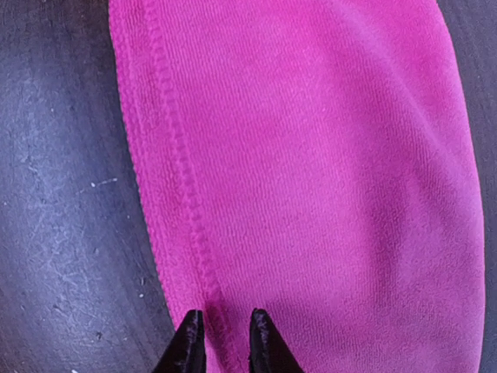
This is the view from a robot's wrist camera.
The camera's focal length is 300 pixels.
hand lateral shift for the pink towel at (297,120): 1 inch right
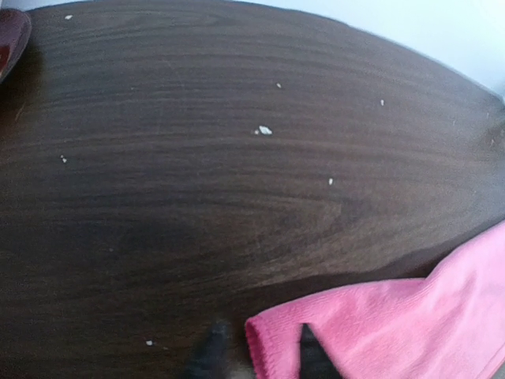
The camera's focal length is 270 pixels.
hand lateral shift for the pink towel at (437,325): 5 inches right
